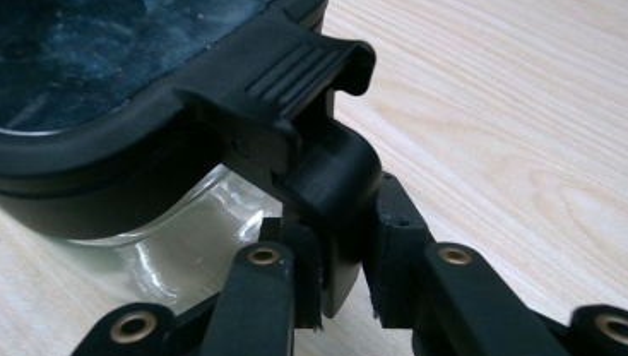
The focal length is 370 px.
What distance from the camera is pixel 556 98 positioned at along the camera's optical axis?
0.201m

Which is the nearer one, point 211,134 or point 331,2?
point 211,134

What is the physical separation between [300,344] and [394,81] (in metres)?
0.135

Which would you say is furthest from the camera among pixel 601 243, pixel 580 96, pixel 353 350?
pixel 580 96

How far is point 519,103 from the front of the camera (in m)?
0.195

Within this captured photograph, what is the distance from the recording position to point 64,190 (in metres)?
0.059

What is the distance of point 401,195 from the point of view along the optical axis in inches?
3.48

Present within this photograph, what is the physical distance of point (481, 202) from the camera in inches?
6.17

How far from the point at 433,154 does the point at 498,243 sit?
4.6cm

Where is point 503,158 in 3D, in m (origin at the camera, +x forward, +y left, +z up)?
(0.172, -0.087, 0.009)

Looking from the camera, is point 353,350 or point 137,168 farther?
point 353,350

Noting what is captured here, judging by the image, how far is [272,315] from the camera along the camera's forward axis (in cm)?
5.6

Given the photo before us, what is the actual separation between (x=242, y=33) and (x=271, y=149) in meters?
0.027

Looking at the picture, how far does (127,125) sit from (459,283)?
0.062m

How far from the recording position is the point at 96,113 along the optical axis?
6.1 cm

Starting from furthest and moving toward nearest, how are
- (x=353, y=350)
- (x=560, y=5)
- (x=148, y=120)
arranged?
1. (x=560, y=5)
2. (x=353, y=350)
3. (x=148, y=120)

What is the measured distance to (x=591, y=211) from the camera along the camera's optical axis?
0.162 metres

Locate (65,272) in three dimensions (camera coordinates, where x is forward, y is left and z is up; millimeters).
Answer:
(120, 82, -31)

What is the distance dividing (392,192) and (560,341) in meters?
0.042

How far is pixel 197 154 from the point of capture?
0.244 ft

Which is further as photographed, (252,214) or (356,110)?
(356,110)

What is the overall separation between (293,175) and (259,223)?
5.8 cm

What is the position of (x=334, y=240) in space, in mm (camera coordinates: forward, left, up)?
(75, -4, -12)
